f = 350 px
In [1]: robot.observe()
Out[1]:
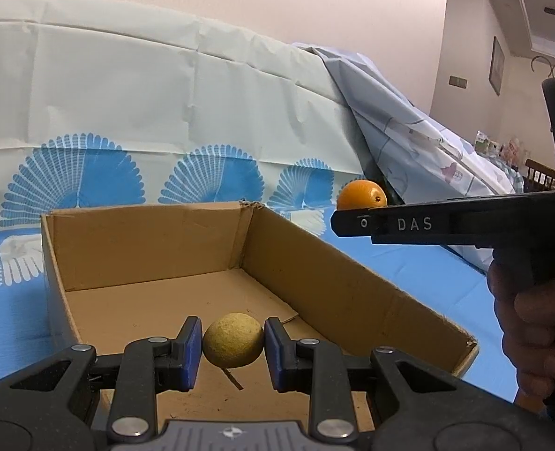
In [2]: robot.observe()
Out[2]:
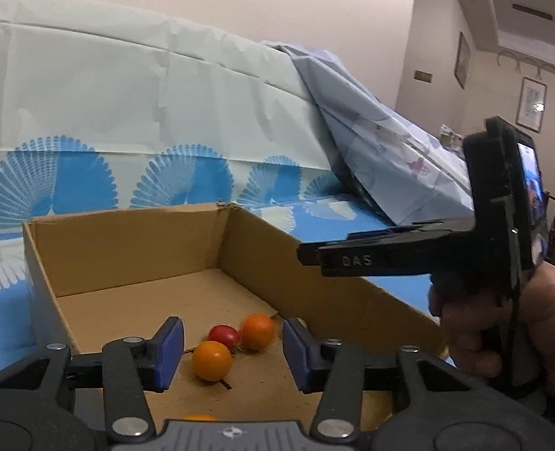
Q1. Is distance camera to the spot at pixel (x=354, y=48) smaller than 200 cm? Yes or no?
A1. yes

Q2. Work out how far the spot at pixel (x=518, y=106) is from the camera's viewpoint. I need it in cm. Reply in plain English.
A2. The camera is 326.2 cm from the spot at pixel (x=518, y=106).

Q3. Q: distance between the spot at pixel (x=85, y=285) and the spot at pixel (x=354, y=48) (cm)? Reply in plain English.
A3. Approximately 147.9 cm.

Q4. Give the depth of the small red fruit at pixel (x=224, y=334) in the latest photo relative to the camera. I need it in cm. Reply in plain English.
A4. Looks like 33.9 cm.

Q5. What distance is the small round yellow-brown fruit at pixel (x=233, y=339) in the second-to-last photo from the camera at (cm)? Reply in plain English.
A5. It's roughly 13.4 cm from the lens.

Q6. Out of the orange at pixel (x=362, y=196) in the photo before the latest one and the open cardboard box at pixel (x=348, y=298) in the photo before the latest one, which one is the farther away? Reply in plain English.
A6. The open cardboard box is further.

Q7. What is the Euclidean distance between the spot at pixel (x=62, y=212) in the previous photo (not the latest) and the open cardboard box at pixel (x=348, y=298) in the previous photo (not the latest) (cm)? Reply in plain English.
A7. roughly 32.1 cm

